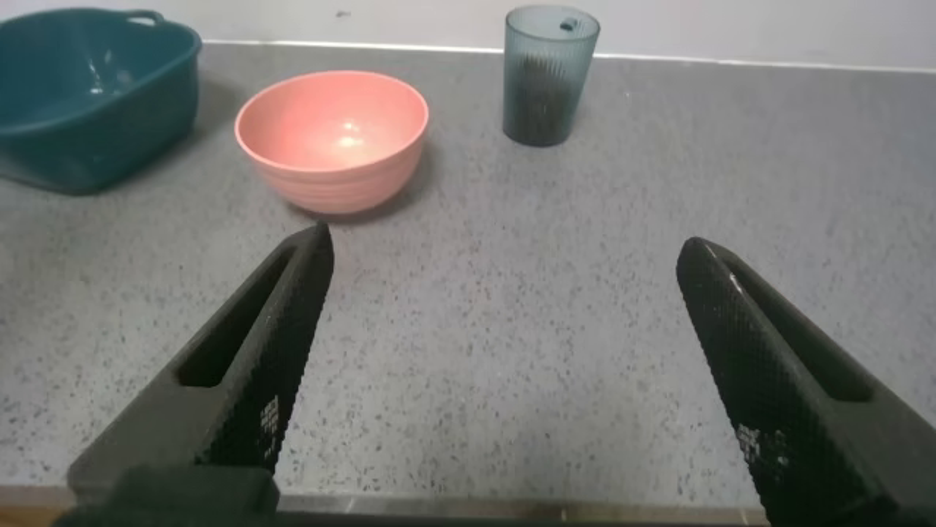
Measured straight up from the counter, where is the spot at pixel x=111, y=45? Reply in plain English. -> Its height is 5.3 centimeters.
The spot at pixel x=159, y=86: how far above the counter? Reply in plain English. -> It's 7.3 centimeters up.
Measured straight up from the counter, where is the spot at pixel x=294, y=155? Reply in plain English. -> Its height is 2.3 centimeters.
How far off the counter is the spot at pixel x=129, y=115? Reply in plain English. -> Its height is 6.3 centimeters.
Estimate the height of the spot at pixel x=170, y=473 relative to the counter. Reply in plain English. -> Its height is 19.9 centimeters.
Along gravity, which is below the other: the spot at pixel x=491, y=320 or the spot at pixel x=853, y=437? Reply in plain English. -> The spot at pixel x=491, y=320 is lower.
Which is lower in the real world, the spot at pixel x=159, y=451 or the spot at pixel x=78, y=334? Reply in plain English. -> The spot at pixel x=78, y=334 is lower.
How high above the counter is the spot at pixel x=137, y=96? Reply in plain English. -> It's 7.4 centimeters up.
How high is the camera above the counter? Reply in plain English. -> The camera is at 26.4 centimeters.
